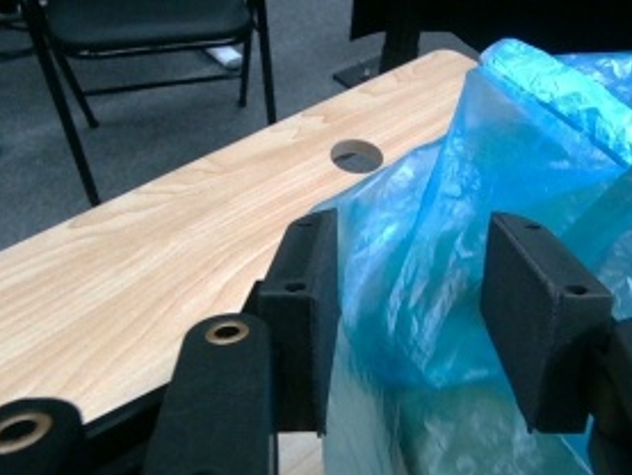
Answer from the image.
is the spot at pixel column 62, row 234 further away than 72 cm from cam No
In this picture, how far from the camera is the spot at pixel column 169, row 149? Around 137.8 cm
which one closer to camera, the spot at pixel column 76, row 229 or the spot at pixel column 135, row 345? The spot at pixel column 135, row 345
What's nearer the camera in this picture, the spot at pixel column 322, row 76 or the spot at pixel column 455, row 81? The spot at pixel column 455, row 81
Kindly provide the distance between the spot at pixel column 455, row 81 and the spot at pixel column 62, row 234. Around 43.2 cm
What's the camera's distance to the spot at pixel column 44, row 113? Around 147.0 cm
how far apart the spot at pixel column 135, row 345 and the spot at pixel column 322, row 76 Around 147.3 cm
